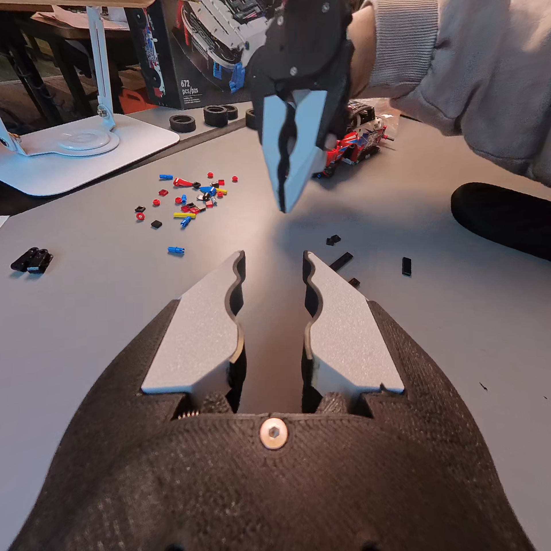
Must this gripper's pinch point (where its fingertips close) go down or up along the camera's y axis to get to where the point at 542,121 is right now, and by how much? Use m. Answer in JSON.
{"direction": "up", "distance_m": 0.137}

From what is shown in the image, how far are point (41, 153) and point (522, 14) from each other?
1.740ft

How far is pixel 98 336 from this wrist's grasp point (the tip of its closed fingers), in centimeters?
14.1

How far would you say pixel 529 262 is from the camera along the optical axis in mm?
267

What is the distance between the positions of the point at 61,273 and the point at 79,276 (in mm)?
16

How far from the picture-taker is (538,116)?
0.227 m

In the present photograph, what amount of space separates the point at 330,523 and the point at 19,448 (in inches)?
7.02

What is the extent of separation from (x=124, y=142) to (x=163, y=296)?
29.6cm

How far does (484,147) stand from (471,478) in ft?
1.147

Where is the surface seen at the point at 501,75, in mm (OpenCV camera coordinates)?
(215, -191, 220)

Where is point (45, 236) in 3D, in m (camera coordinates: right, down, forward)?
(-0.220, -0.037, 0.221)

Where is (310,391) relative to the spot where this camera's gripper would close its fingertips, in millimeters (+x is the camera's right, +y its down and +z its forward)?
(24, 94, 5)

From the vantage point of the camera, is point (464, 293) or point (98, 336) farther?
point (464, 293)

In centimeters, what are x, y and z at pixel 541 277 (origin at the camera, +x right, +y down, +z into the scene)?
(29.1, 0.2, 25.3)

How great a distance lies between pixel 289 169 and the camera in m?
0.216

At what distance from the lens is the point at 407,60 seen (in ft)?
0.723

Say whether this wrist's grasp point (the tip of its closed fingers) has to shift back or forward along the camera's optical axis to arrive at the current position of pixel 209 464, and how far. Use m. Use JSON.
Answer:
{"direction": "back", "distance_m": 0.107}

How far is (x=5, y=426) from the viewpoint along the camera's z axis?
130mm

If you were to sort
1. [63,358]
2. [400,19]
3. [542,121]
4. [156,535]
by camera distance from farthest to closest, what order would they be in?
[542,121]
[400,19]
[63,358]
[156,535]

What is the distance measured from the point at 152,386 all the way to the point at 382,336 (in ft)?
0.238

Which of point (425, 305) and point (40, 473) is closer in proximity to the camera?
point (40, 473)

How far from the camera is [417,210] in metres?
0.316

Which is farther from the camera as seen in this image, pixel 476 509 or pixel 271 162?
pixel 271 162

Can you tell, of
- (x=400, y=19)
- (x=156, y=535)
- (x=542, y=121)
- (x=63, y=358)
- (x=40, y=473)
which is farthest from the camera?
(x=542, y=121)

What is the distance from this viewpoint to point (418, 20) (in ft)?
0.673

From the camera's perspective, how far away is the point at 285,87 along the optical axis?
0.681 ft

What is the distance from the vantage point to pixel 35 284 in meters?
0.188
